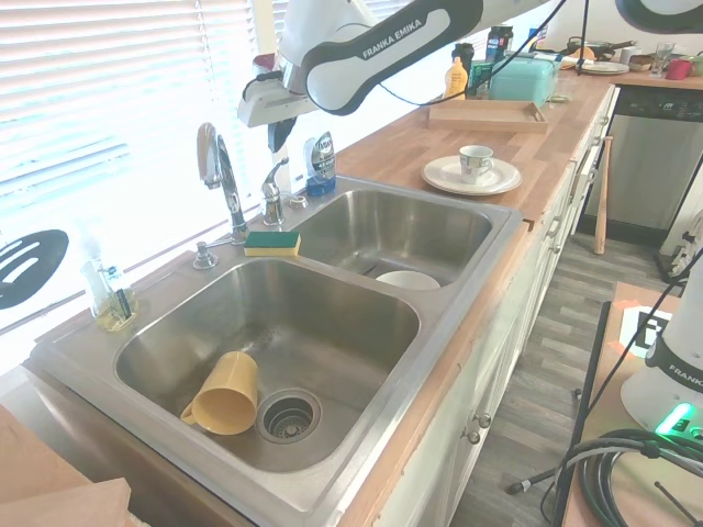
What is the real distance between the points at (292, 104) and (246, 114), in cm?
9.1
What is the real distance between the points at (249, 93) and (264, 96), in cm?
2.2
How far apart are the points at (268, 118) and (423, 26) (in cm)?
33.0
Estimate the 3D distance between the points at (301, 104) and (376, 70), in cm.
25.5
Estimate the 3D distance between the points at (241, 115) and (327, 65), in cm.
22.1
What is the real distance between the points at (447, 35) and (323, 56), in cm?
16.1
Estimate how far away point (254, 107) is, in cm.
70.5
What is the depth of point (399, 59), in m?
0.546
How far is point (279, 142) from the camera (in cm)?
84.6
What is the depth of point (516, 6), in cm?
50.8
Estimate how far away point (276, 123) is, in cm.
79.7
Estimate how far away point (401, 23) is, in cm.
51.8
